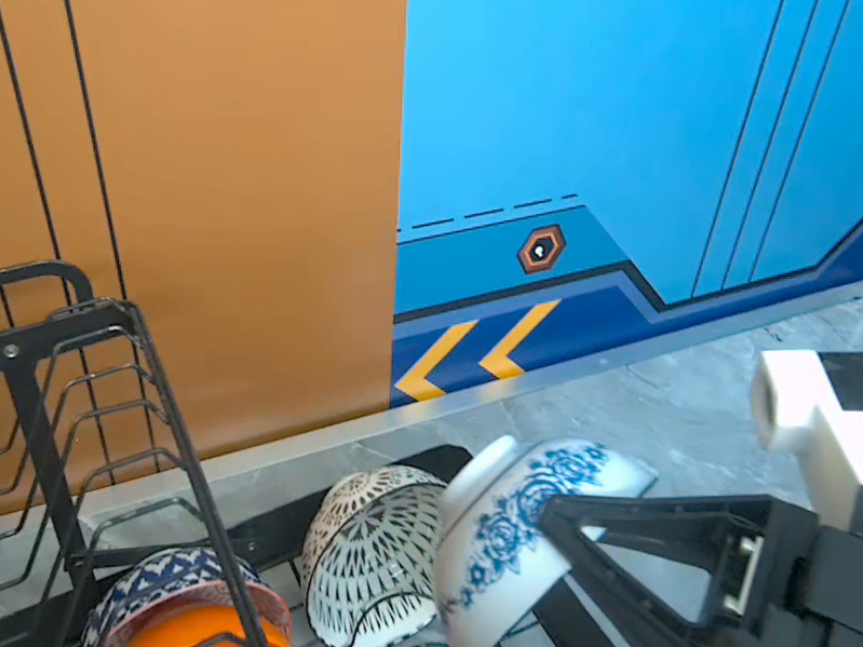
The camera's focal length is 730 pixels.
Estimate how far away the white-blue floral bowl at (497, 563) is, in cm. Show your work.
True span ≈ 8.9 cm
Opposite edges: (437, 600), (592, 441)
Span in pixels = √((592 − 437)² + (600 − 441)²) = 222 px
Distance = focal length × true span ÷ span in pixels = 730 × 8.9 ÷ 222 = 29.3 cm
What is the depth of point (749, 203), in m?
0.68
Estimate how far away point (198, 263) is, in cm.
50.7
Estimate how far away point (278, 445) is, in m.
0.61
